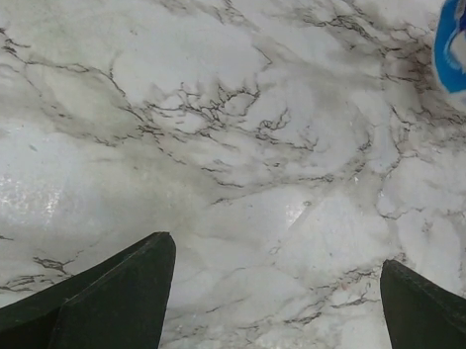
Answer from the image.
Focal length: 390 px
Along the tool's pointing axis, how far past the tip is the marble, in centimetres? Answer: 14.7 cm
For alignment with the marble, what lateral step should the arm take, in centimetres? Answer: Left 0.8 cm
